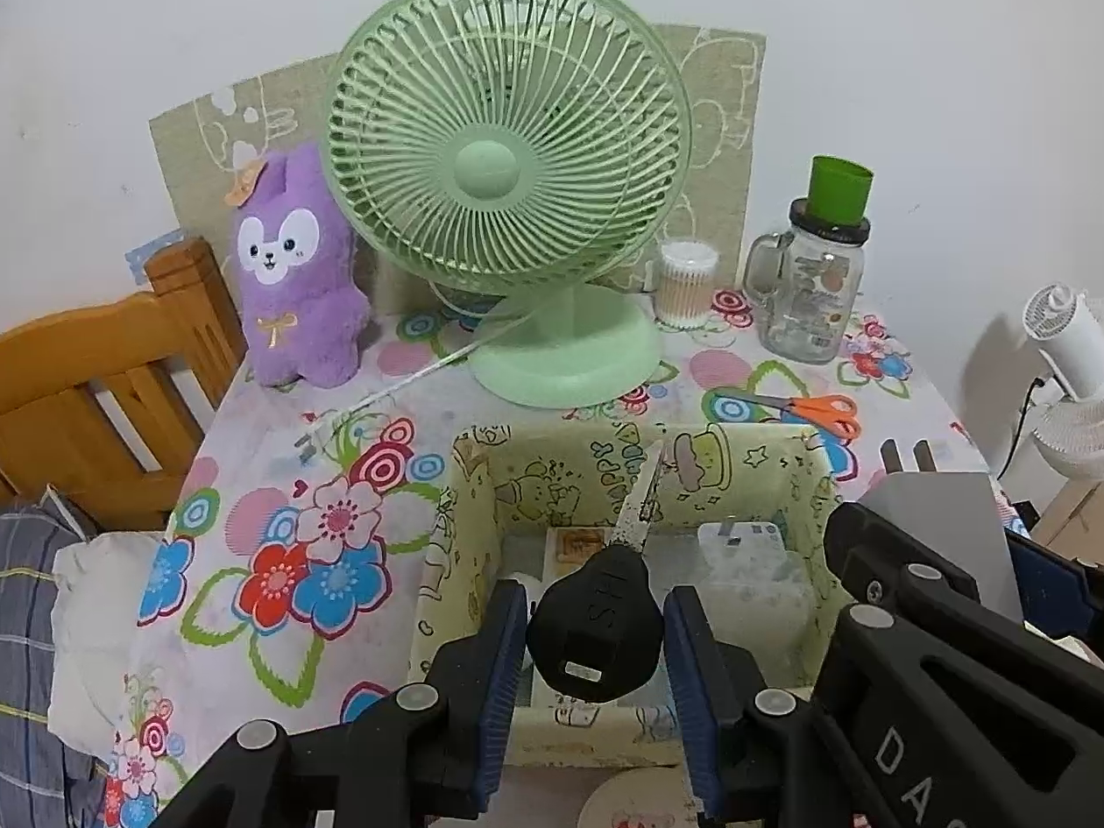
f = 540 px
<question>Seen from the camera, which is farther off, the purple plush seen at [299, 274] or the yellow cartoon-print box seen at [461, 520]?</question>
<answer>the purple plush</answer>
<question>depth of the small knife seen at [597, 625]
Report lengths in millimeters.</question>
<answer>118 mm</answer>
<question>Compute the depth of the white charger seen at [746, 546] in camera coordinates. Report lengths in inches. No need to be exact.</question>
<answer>10 in</answer>
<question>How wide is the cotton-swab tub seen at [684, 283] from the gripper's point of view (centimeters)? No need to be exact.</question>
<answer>6 cm</answer>
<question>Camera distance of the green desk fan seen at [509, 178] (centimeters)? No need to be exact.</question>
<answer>25 cm</answer>
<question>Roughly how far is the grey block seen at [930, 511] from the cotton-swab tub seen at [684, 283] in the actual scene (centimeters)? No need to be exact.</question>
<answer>40 cm</answer>
